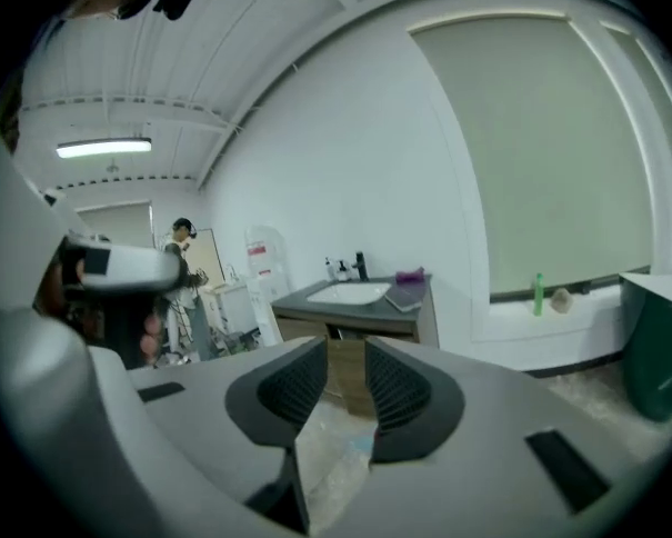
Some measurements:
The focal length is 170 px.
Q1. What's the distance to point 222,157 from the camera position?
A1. 2.126 metres.

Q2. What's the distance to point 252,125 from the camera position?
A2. 1.508 metres.

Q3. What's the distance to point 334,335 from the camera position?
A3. 0.731 metres.

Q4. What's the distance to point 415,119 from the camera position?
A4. 0.671 metres.

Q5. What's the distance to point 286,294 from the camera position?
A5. 1.632 metres.

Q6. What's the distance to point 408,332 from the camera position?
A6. 0.519 metres.

